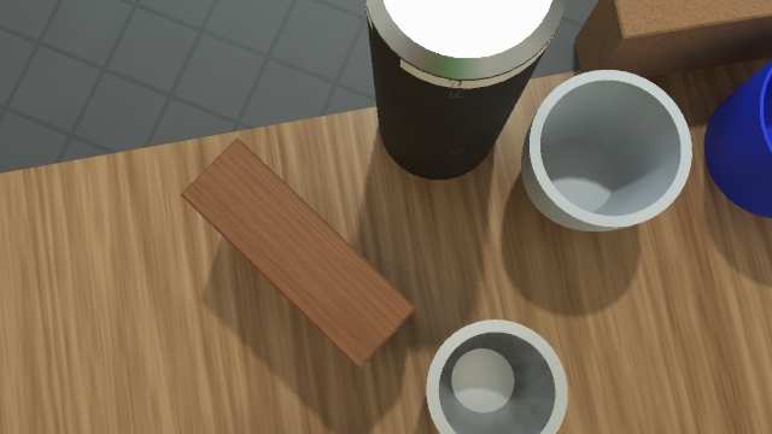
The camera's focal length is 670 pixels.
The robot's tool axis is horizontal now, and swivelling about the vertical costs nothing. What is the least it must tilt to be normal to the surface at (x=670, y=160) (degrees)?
2
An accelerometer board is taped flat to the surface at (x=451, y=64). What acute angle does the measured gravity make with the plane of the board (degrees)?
45
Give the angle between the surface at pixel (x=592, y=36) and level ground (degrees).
90
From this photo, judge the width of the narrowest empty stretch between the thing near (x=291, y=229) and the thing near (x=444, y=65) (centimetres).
4.2
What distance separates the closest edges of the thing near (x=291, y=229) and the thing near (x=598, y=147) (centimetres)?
6.2
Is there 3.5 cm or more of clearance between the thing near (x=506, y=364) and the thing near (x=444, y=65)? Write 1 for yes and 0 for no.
1
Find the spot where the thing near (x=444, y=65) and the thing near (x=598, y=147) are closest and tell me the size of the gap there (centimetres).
0.8
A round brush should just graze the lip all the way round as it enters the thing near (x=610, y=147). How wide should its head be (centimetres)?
5.1
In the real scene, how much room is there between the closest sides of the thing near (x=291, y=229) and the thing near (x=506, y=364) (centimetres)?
1.6
